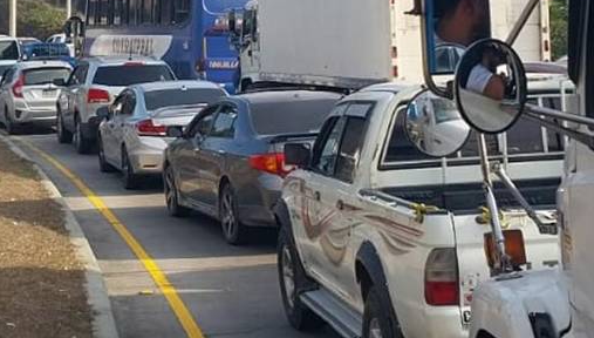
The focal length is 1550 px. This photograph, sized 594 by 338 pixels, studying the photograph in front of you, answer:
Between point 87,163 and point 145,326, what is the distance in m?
14.3

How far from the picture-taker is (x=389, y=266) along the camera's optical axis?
7.92m

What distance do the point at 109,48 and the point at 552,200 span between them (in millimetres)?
35201

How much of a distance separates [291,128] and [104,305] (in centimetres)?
408

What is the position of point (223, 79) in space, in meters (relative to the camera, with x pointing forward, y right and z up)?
(37.55, -1.79, 2.17)

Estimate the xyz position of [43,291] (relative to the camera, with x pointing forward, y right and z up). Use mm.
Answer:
(12059, -1981, -959)

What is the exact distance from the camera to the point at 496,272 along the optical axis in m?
5.88

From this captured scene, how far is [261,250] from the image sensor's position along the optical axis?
1521 centimetres

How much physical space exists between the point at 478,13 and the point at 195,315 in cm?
749

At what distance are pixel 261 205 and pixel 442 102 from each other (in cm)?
845

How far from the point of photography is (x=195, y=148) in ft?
55.2

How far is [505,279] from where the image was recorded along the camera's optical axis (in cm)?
491

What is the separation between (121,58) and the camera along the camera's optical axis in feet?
93.3

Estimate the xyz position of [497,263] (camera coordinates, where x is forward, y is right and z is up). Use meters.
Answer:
(6.02, 0.77, -0.36)

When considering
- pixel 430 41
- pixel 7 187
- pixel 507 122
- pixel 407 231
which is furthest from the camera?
pixel 7 187

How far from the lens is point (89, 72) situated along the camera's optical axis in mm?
27405

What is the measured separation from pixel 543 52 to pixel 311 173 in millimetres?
5576

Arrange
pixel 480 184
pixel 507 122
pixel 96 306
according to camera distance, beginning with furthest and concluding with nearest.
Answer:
1. pixel 96 306
2. pixel 480 184
3. pixel 507 122

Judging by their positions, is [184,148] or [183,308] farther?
[184,148]

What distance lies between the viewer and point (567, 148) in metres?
4.28

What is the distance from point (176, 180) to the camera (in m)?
17.7

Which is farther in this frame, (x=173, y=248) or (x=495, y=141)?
(x=173, y=248)

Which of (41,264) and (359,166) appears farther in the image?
(41,264)
